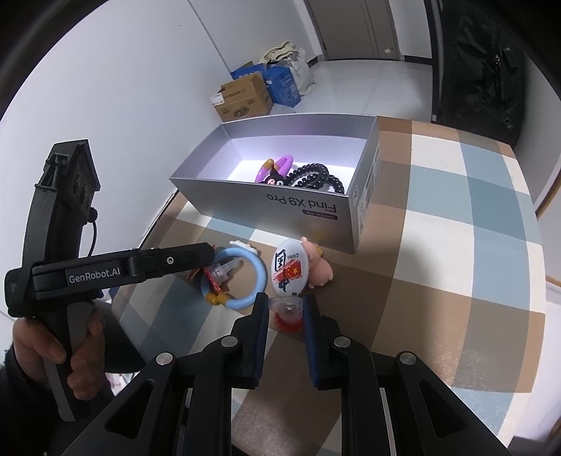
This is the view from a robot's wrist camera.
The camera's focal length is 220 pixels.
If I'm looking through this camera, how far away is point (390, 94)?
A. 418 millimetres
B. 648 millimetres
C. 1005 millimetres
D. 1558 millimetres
C.
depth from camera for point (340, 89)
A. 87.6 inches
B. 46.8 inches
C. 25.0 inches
B.
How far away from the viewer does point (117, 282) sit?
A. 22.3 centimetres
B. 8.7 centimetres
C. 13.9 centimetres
B.
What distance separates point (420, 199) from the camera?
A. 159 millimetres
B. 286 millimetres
A.
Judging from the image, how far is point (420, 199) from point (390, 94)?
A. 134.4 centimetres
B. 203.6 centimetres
A.
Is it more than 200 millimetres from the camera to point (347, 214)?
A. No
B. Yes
A.
